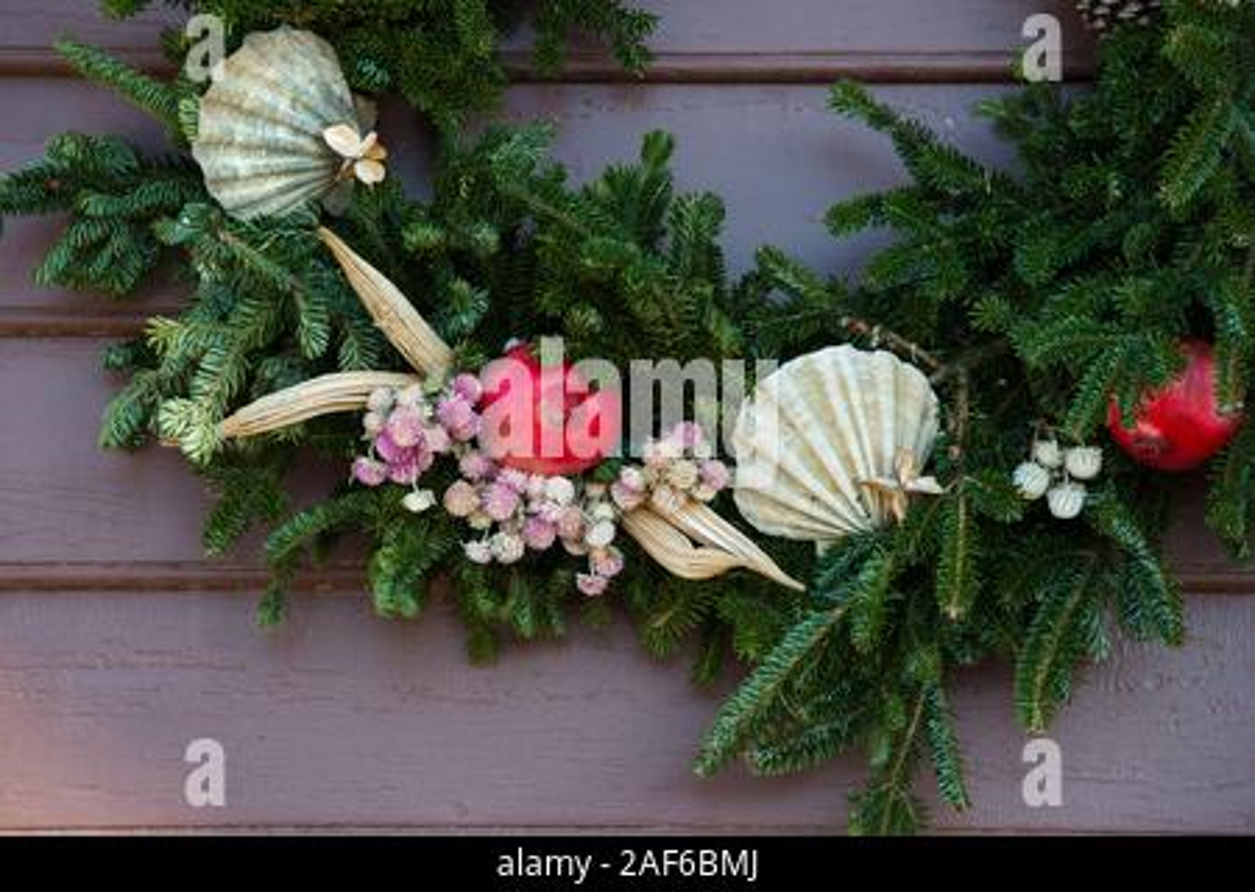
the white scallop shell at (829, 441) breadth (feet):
0.4
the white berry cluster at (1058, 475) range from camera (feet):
4.6
